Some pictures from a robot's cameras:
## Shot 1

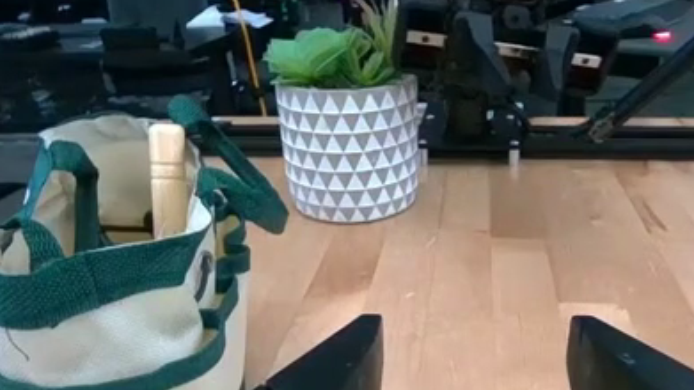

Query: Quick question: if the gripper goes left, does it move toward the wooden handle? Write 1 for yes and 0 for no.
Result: 1
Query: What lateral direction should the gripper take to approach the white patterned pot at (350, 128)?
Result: left
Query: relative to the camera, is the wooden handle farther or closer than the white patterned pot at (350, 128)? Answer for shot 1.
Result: closer
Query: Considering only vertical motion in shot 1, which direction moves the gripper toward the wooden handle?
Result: up
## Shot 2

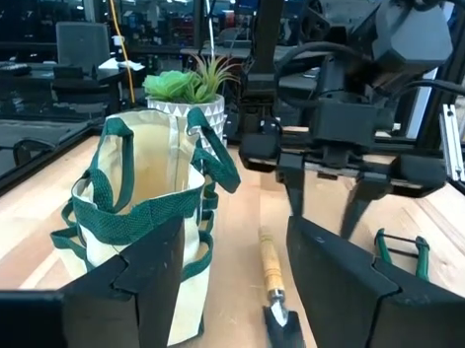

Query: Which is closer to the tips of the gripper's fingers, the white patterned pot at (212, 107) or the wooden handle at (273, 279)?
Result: the wooden handle
